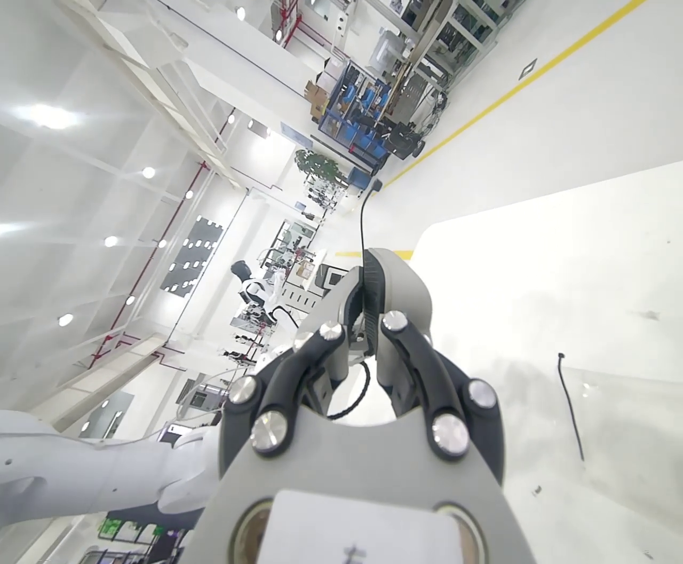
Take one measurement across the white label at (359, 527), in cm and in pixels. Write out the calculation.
Actual size: about 3.5 cm
Opposite edges: (266, 527), (459, 527)
Size in the image = 459 - 266 = 193 px
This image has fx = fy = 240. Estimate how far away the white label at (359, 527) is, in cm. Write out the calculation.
Depth = focal length * actual size / size in the image = 240 * 3.5 / 193 = 4.4 cm
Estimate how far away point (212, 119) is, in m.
5.42
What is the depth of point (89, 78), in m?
3.40
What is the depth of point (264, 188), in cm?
639.3
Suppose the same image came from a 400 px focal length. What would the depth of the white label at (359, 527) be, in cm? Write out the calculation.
Depth = focal length * actual size / size in the image = 400 * 3.5 / 193 = 7.3 cm
